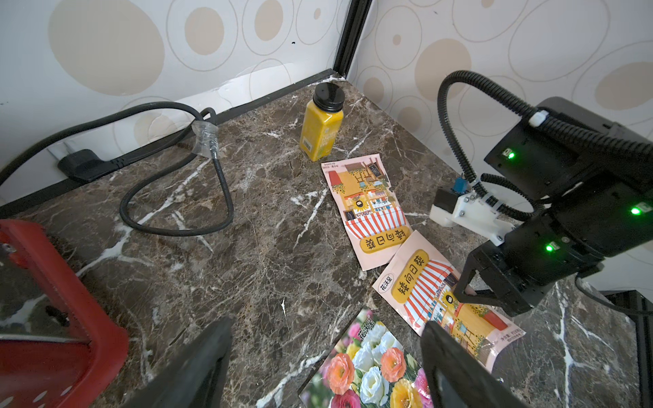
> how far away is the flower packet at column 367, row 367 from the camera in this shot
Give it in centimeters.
25.5 cm
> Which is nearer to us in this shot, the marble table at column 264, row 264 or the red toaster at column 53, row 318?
The red toaster
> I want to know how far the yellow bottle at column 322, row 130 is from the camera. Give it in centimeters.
32.5 cm
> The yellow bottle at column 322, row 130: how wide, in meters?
0.053 m
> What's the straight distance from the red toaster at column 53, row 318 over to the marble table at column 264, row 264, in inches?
6.7 in
